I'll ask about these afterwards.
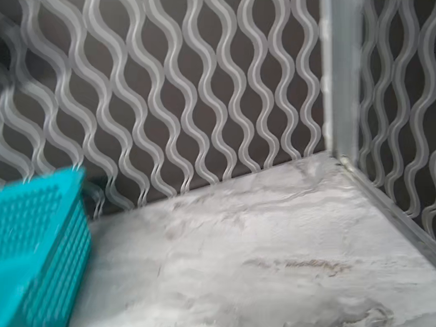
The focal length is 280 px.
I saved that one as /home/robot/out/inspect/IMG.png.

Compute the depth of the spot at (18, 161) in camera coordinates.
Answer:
approx. 500 mm
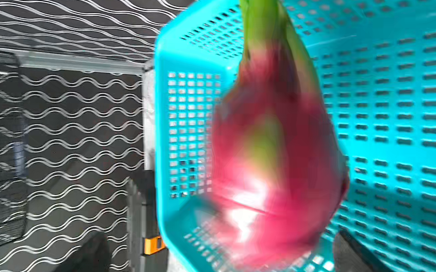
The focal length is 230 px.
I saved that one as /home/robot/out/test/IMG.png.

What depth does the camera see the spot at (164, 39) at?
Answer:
approx. 279 mm
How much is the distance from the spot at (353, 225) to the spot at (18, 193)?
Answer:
approx. 751 mm
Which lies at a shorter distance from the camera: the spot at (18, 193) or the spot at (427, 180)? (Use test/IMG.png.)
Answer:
the spot at (427, 180)
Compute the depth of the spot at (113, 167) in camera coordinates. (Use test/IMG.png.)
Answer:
approx. 734 mm
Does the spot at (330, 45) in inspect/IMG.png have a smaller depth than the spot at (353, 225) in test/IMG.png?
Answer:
no
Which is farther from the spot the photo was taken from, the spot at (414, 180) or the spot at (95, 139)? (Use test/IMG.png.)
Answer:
the spot at (95, 139)
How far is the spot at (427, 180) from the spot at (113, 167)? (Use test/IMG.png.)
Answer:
approx. 751 mm
